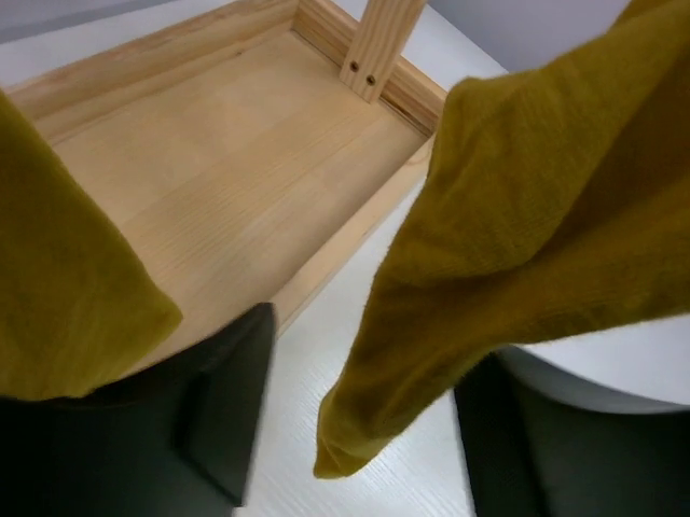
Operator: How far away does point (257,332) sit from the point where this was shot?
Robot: 12.8 cm
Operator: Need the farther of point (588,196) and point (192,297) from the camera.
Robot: point (192,297)
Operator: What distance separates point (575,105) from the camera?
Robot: 7.8 cm
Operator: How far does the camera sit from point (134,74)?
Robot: 33.1 cm
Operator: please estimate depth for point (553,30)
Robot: 57.5 cm
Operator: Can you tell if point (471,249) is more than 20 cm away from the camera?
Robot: no
